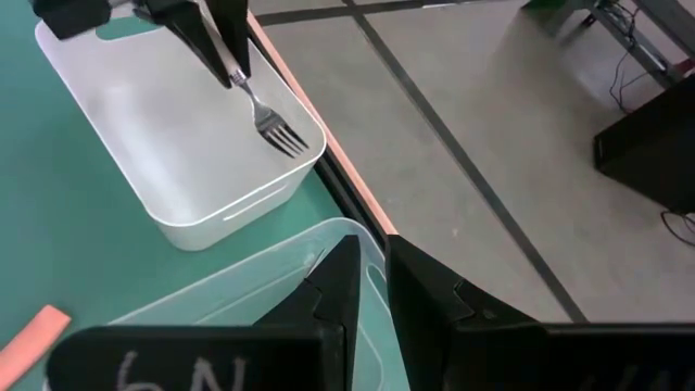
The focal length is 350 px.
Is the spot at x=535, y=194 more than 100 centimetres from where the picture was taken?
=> yes
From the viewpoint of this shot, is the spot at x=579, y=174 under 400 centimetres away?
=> yes
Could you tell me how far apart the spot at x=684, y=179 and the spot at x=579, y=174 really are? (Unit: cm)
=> Looks like 47.8 centimetres.
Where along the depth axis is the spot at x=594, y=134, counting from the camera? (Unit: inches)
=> Roughly 80.2 inches from the viewpoint.
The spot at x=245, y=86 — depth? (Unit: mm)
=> Around 288 millimetres.
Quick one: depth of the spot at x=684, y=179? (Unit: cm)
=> Approximately 174.4 centimetres.
